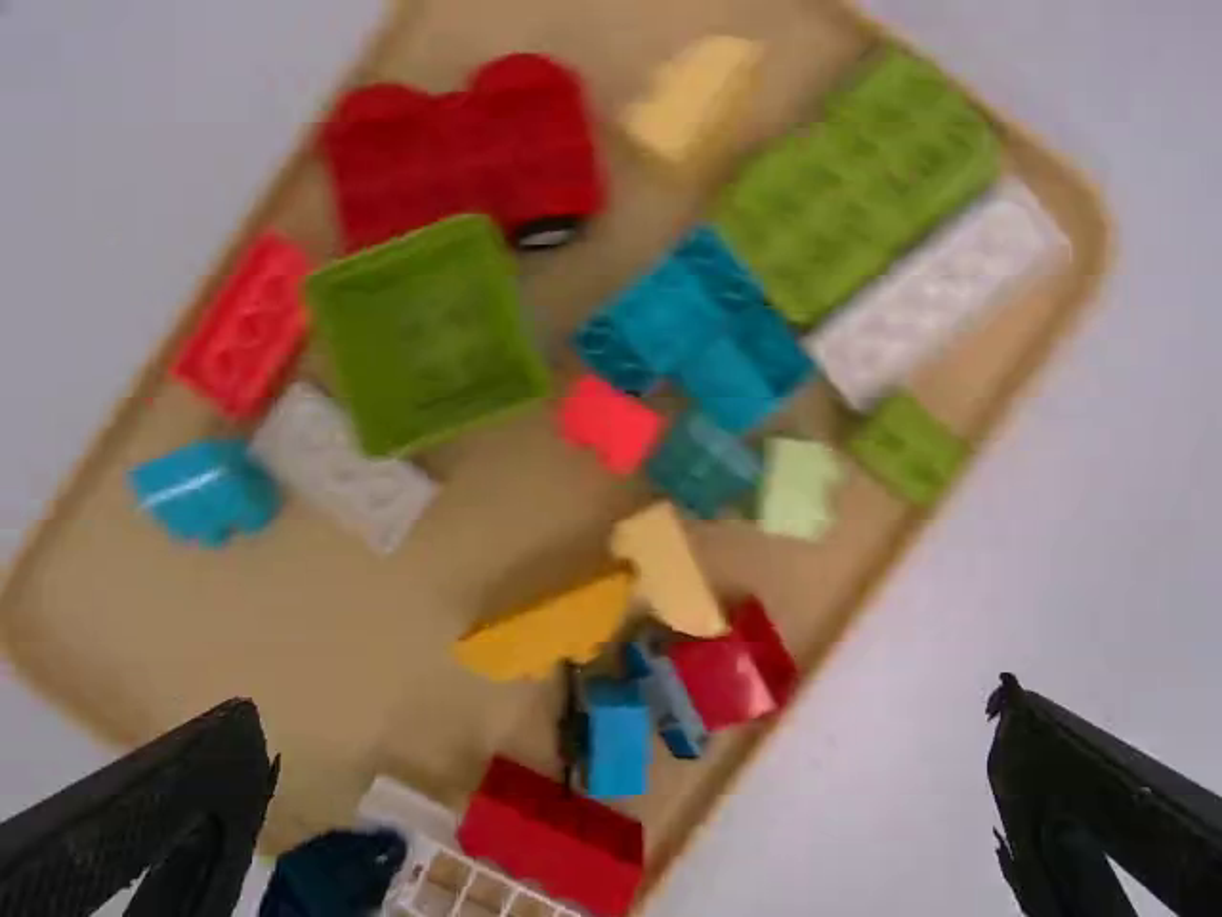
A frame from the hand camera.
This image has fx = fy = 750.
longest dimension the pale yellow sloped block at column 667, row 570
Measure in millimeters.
approx. 45 mm
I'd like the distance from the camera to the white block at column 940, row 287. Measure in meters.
approx. 0.259 m
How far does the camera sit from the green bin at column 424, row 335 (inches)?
approx. 9.5 in
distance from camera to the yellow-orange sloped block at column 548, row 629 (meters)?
approx. 0.249 m
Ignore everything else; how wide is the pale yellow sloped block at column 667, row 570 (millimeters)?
approx. 24 mm
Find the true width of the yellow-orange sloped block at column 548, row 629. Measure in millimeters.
approx. 22 mm
